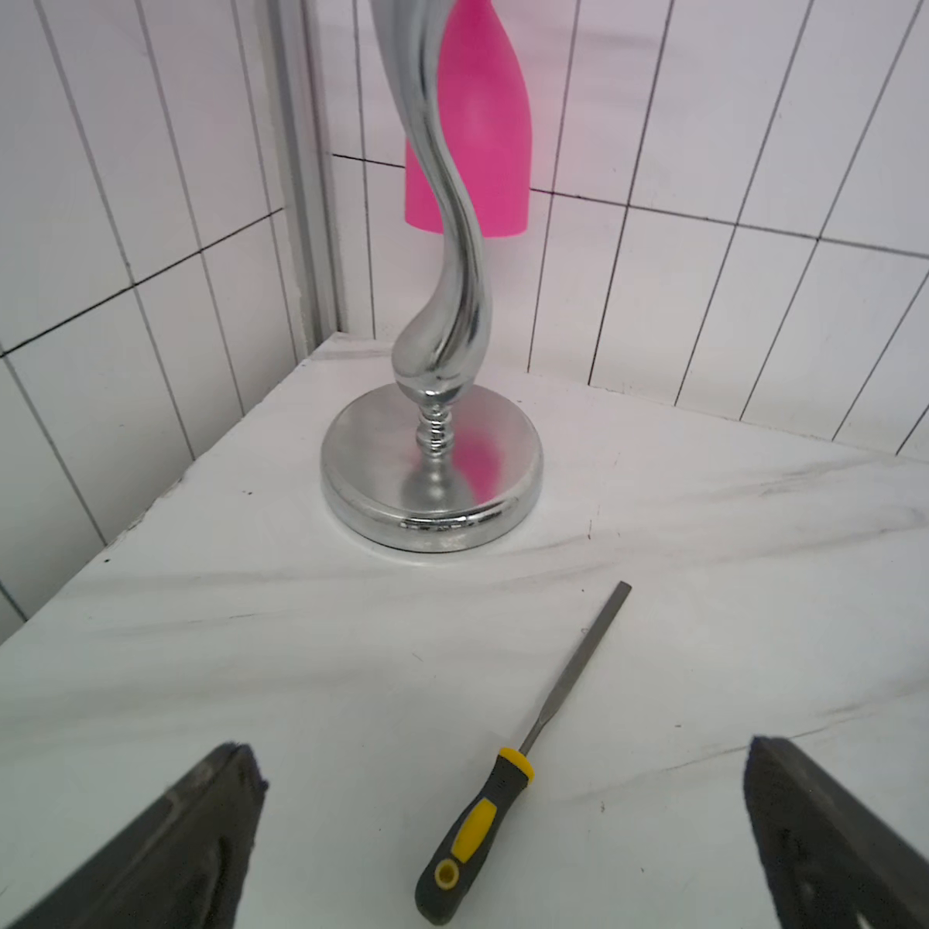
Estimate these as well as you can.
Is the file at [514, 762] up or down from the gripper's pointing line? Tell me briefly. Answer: It's down in the gripper's frame.
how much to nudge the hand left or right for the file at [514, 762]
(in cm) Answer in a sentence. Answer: The side offset from the fingertips to the file at [514, 762] works out to 1.6 cm to the right.
